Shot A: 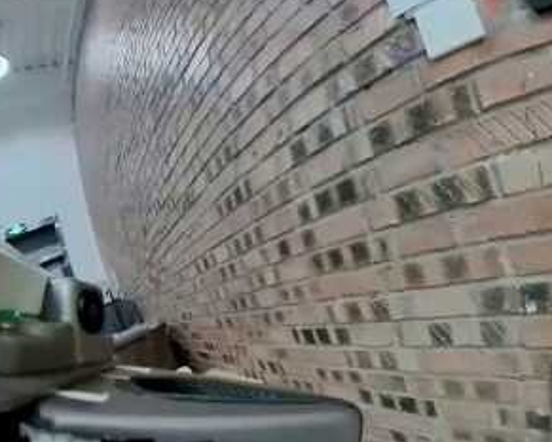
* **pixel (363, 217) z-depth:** 52.5 centimetres
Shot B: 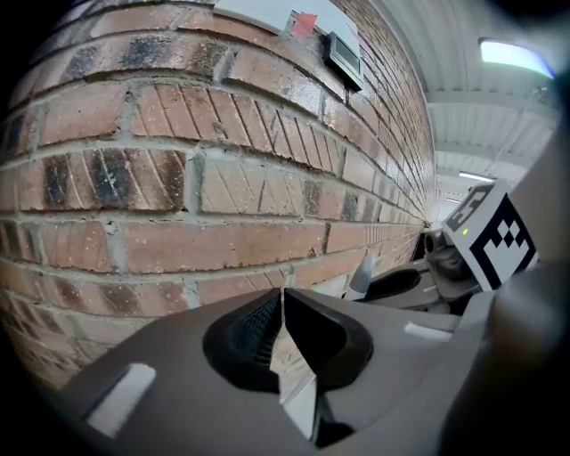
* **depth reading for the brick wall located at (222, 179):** 10.8 centimetres
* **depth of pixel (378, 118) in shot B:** 21.2 centimetres
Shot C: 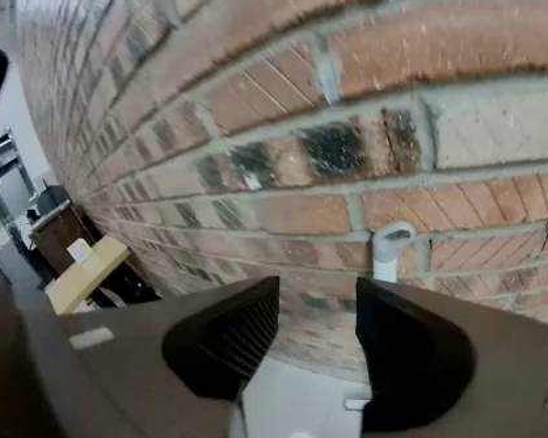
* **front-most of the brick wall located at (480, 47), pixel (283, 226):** the brick wall located at (480, 47)
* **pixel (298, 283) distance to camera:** 29.3 centimetres
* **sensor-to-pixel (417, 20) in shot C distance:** 5.5 centimetres
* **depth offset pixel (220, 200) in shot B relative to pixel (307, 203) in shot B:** -5.4 centimetres
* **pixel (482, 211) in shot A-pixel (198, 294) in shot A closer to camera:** pixel (482, 211) in shot A
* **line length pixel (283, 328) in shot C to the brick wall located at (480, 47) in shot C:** 57.5 centimetres
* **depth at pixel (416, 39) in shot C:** 6.2 centimetres
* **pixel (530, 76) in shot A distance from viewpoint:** 27.6 centimetres
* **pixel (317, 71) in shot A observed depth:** 57.6 centimetres
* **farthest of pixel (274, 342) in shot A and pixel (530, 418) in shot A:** pixel (274, 342) in shot A
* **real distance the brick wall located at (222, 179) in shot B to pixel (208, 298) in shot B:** 12.9 centimetres
